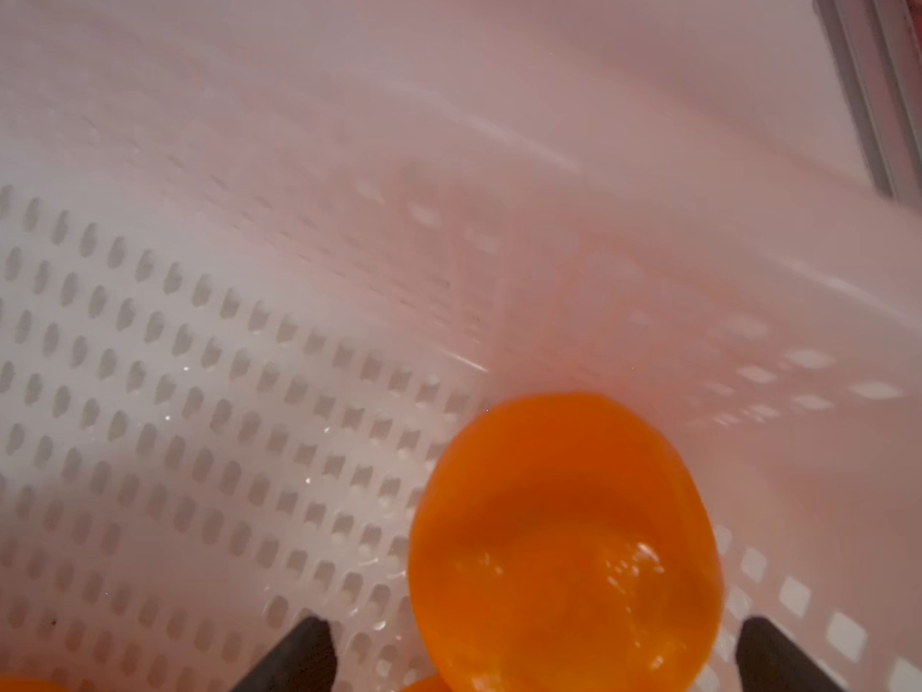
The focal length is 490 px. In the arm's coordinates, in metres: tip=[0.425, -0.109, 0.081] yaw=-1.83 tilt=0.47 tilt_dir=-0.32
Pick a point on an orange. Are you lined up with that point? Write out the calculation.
Orange: pixel (565, 568)
Spot straight below the gripper: (534, 626)
Error right in the image ≈ 0.006 m
Error up in the image ≈ 0.011 m
Image right, in the arm's axes = (cos(yaw), sin(yaw)) = (cos(-1.83), sin(-1.83)) = (-0.256, -0.967)
Image up, in the arm's axes = (-sin(yaw), cos(yaw)) = (0.967, -0.256)
Move = error right × image right + error up × image up = 0.006 × (-0.256, -0.967) + 0.011 × (0.967, -0.256) = (0.009, -0.009) m
Goal = tip + move = (0.425, -0.109) + (0.009, -0.009) = (0.434, -0.118) m
Length of the move = √(0.009² + (-0.009)²) = 0.013 m
Lined up (within 0.02 m)? 0.013 < 0.02, so yes
